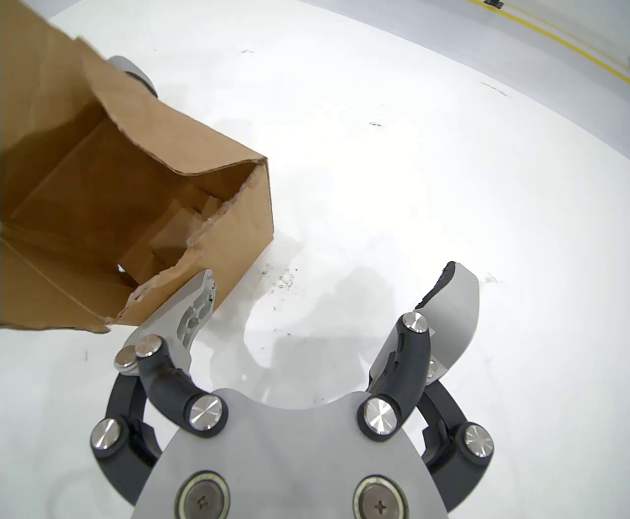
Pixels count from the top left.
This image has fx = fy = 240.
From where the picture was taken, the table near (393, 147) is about eight inches away.
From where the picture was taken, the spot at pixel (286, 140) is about eight inches away.
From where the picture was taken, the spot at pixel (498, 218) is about seven inches away.
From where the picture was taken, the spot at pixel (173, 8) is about twelve inches away.
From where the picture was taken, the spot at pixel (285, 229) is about seven inches away.
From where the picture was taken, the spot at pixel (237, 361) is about six inches away.
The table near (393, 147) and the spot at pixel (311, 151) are three inches apart.
